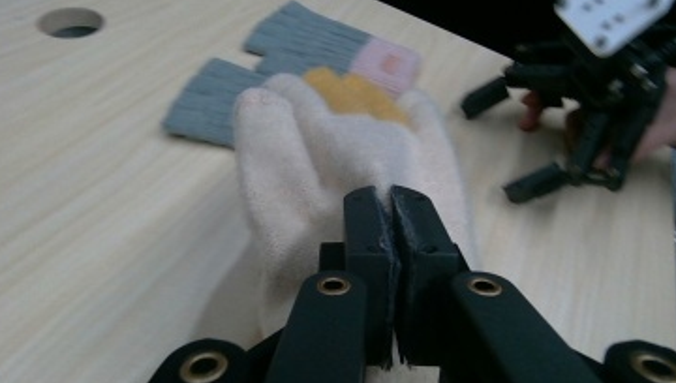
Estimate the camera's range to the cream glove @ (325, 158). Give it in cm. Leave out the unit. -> 15
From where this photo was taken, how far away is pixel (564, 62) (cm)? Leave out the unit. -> 31
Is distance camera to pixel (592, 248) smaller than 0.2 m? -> nope
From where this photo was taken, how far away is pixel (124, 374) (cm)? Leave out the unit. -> 19
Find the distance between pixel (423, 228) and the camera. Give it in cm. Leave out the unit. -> 9
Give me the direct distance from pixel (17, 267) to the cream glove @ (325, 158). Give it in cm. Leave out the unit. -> 18
